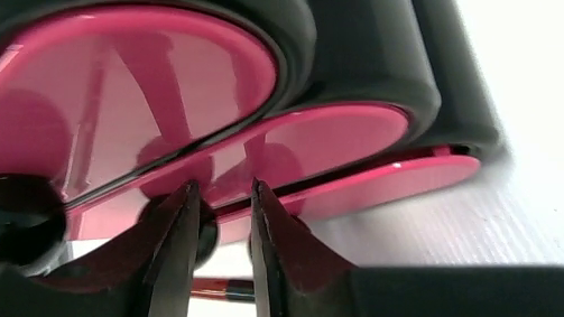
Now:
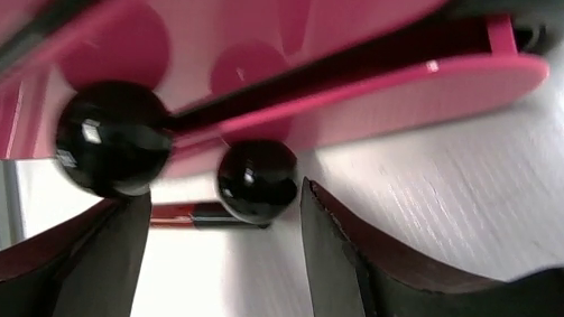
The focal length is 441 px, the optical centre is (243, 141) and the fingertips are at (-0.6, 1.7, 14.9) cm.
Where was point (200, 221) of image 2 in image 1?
[231, 295]
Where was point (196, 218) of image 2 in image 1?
[229, 293]
